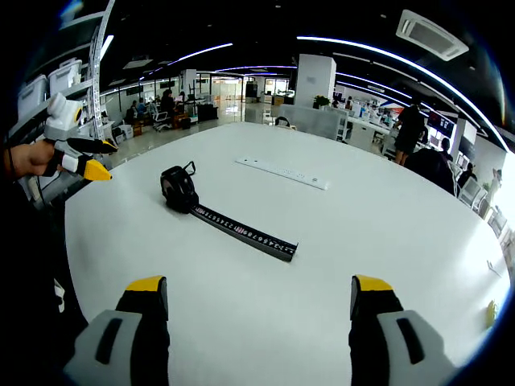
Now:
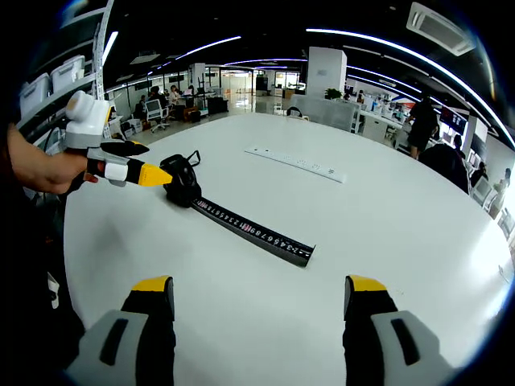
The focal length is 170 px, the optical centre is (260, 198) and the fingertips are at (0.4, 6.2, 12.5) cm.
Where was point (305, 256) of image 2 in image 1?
[290, 252]
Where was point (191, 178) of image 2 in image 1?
[190, 187]
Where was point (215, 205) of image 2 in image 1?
[211, 211]
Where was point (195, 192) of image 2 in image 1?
[193, 200]
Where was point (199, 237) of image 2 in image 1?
[197, 240]
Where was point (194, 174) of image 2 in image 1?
[192, 184]
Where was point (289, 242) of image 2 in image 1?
[276, 241]
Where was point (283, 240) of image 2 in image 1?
[271, 240]
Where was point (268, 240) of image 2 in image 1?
[258, 240]
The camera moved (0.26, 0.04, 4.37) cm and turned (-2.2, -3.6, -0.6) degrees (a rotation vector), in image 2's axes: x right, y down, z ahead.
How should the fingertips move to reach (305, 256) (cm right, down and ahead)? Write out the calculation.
In image 1: (290, 252)
Lens distortion: small
Without the rotation = (290, 252) rotated by (2.2, 3.6, 0.6) degrees = (300, 246)
Parallax in y = 246 - 256 = -10 px
Pixels from centre = 246 - 198 = 48 px
Depth = (focal length * move down - pixels from centre * move ahead) / parallax = (170 * 0.04 - 48 * 4.37) / (-10) = (6.8 - 209.76) / (-10) = -202.96 / (-10) = 20.3 cm
Right of the camera ≈ 5.7 cm
Down from the camera ≈ 7.4 cm
Offset = (right, down, depth) - fingertips = (5.7, 7.4, 20.3) - (0.4, 6.2, 12.5) = (5.3, 1.2, 7.8) cm
Would the fingertips close on that exact spot? no
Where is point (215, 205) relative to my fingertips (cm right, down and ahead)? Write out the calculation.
In image 1: (211, 211)
Lens distortion: small
Without the rotation = (211, 211) rotated by (2.2, 3.6, 0.6) degrees = (222, 204)
Parallax in x = 222 - 215 = 7 px, too small to triangulate
Depth by eye ≈ 28.3 cm
Right of the camera ≈ -7.7 cm
Down from the camera ≈ 1.3 cm
Offset = (right, down, depth) - fingertips = (-7.7, 1.3, 28.3) - (0.4, 6.2, 12.5) = (-8.1, -4.9, 15.8) cm
Would the fingertips close on that exact spot? no
